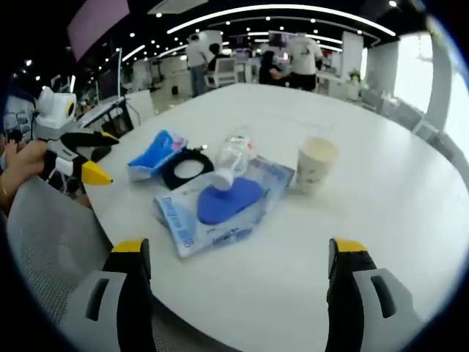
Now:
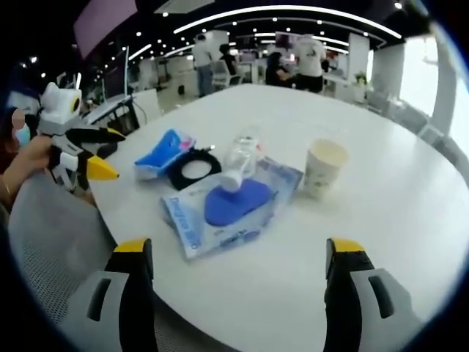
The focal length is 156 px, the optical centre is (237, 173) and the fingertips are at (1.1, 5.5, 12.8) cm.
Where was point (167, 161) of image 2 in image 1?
[160, 162]
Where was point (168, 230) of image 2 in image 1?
[162, 229]
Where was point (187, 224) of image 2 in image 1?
[180, 222]
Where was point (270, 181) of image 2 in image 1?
[262, 179]
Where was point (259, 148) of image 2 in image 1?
[250, 147]
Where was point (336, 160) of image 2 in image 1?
[328, 157]
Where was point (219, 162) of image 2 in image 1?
[211, 161]
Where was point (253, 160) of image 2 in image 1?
[245, 159]
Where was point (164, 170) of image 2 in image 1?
[157, 170]
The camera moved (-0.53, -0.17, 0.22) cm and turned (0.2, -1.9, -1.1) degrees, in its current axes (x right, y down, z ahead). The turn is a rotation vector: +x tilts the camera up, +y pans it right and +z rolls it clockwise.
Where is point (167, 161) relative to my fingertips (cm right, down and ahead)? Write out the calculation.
In image 1: (160, 162)
Lens distortion: small
Corrected for the turn = (160, 162) rotated by (-0.2, 1.9, 1.1) degrees = (167, 161)
Parallax in x = 167 − 167 = 0 px, too small to triangulate
Depth by eye ≈ 27.8 cm
Right of the camera ≈ -13.5 cm
Down from the camera ≈ -2.2 cm
Offset = (right, down, depth) − fingertips = (-13.5, -2.2, 27.8) − (1.1, 5.5, 12.8) = (-14.6, -7.7, 15.0) cm
Would closing now pinch that exact spot? no
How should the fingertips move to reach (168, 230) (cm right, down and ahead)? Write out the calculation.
In image 1: (162, 229)
Lens distortion: too large to triangulate
Depth by eye ≈ 20.7 cm
Right of the camera ≈ -10.3 cm
Down from the camera ≈ 8.7 cm
Offset = (right, down, depth) − fingertips = (-10.3, 8.7, 20.7) − (1.1, 5.5, 12.8) = (-11.4, 3.2, 7.9) cm
Would closing now pinch that exact spot? no
